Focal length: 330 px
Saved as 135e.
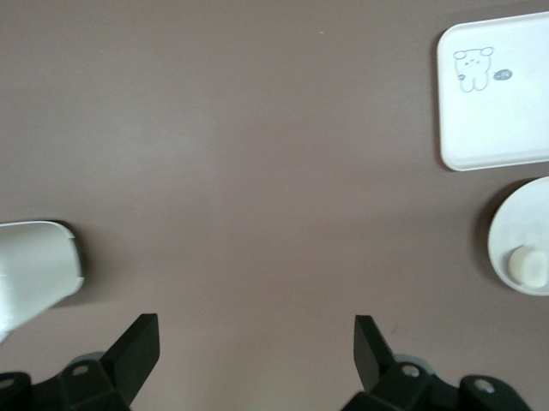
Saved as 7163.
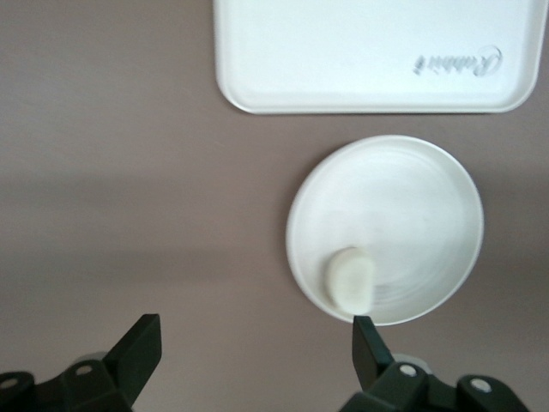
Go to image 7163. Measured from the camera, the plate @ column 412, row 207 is 13.6 inches away.
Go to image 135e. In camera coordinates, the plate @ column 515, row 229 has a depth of 21.6 inches.
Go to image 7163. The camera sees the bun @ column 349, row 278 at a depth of 12.6 inches.
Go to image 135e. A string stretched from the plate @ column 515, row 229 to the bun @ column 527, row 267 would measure 2.5 inches.
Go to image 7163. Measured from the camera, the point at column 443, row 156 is 12.6 inches away.
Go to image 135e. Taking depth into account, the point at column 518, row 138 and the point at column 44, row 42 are 30.1 inches apart.
